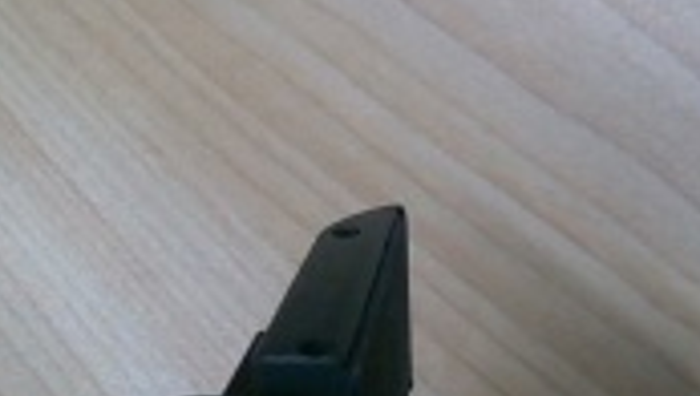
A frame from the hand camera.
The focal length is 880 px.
- From this vantage point, how far off is the surface at x=439, y=94? Tell me briefly.
- It's roughly 0.136 meters from the lens.
- Looking at this photo, what's the depth of the surface at x=479, y=34? Tell me briefly.
- Roughly 0.137 meters from the viewpoint.
- Which is nearer to the camera, would you say: the surface at x=378, y=34 or the surface at x=669, y=365? Tell me briefly.
- The surface at x=669, y=365 is closer.
- Depth to the surface at x=487, y=305, please. Tell me briefly.
- Around 0.127 meters.
- From the camera's viewpoint, is the surface at x=629, y=284 closer in than the surface at x=30, y=373?
- Yes.
